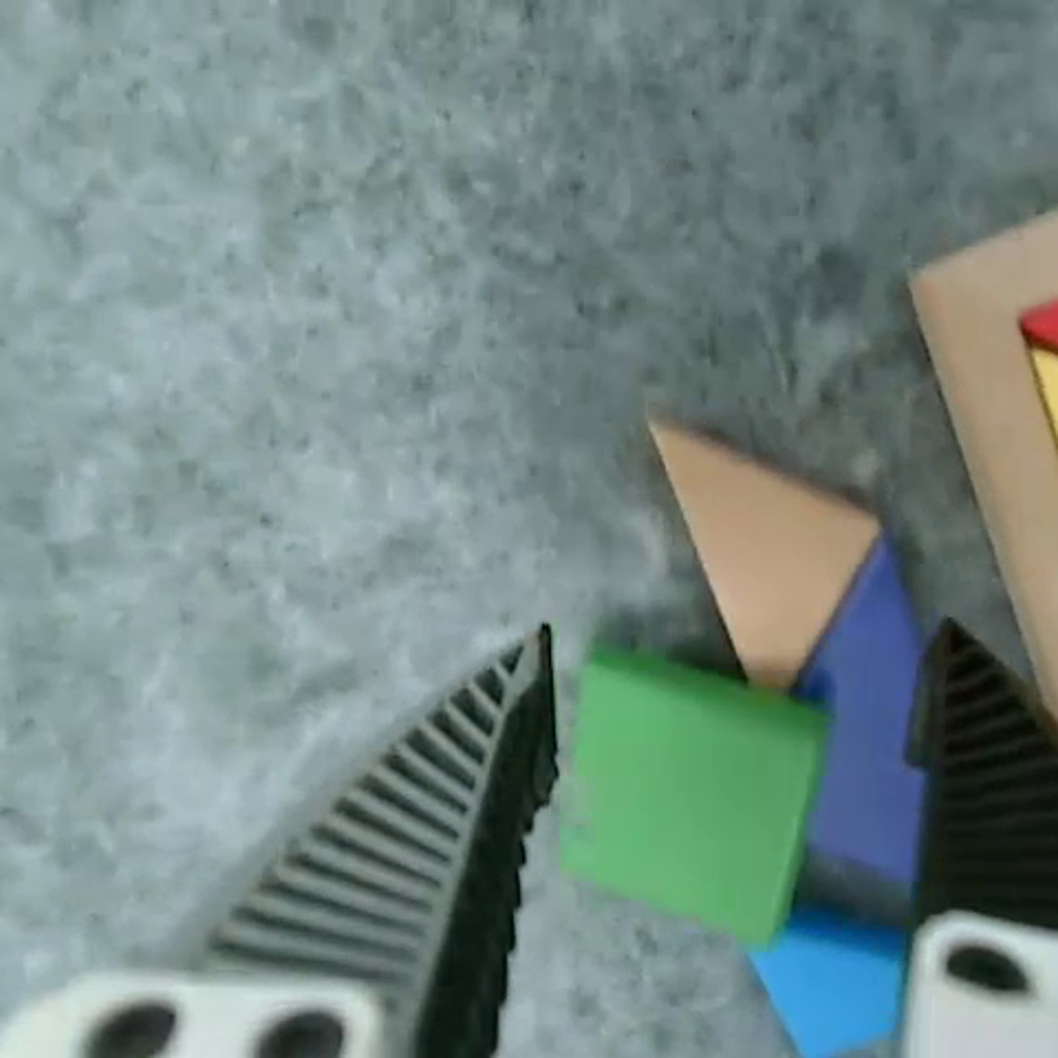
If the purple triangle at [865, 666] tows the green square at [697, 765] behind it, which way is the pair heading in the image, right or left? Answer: Right.
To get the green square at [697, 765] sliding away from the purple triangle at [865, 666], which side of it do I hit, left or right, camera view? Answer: Right.
